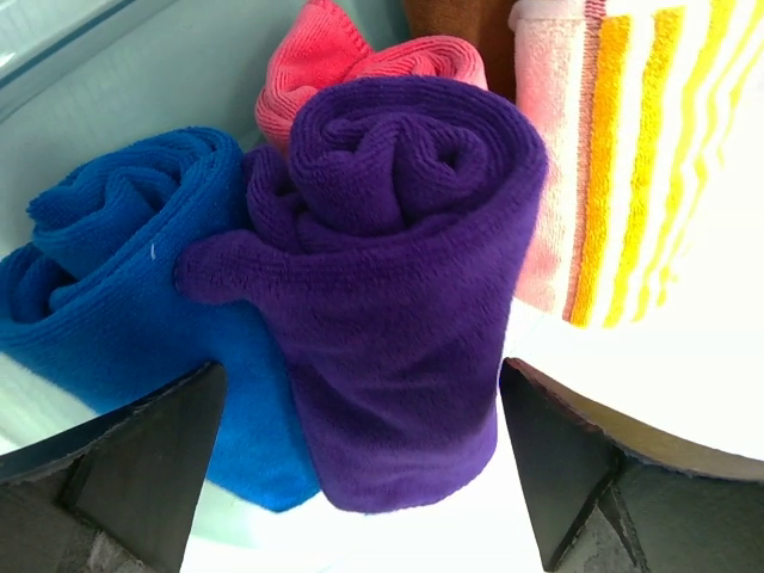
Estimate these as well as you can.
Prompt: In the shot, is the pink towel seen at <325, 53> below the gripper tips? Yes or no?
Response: no

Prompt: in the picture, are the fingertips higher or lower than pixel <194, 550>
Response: higher

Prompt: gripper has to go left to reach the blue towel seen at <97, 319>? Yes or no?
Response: yes

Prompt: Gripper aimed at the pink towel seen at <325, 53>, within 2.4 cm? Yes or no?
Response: no

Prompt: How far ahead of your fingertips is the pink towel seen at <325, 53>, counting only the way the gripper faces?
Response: ~11.4 cm

